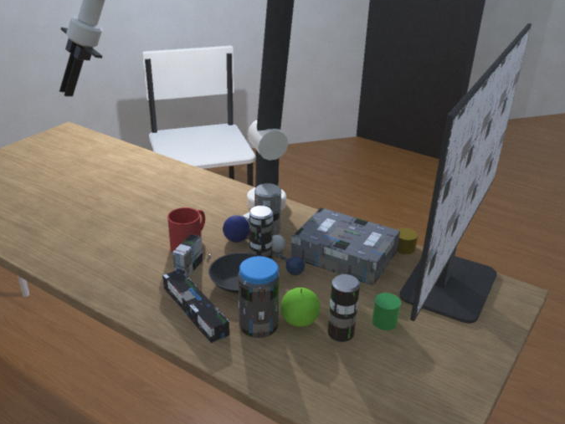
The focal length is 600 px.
Query: Find the depth of the can at (261, 231).
A) 0.66 m B) 0.95 m C) 1.35 m D) 0.46 m
Result: C
Query: The cylinder at (386, 311) and the ball at (236, 228): how much farther off is the second one?
A) 0.08 m B) 0.24 m C) 0.14 m
Result: B
Query: How far off is the spot at pixel (274, 188) from the can at (261, 231)?
A) 0.02 m B) 0.08 m C) 0.16 m D) 0.04 m
Result: C
Query: How far is it from the spot at pixel (51, 274) over to the cylinder at (386, 311)?
A) 1.23 m B) 0.28 m C) 0.45 m D) 0.75 m
Result: D
Query: What distance separates the box at (188, 254) from the camera?
A) 2.06 m B) 1.34 m
Result: B
Query: What's the distance from my viewpoint to the spot at pixel (51, 274)?
A) 1.35 m B) 0.94 m
Result: A
Query: Tell me how far into the scene the spot at pixel (440, 267) sits, measured from the camera.
A) 0.81 m B) 1.15 m
Result: B
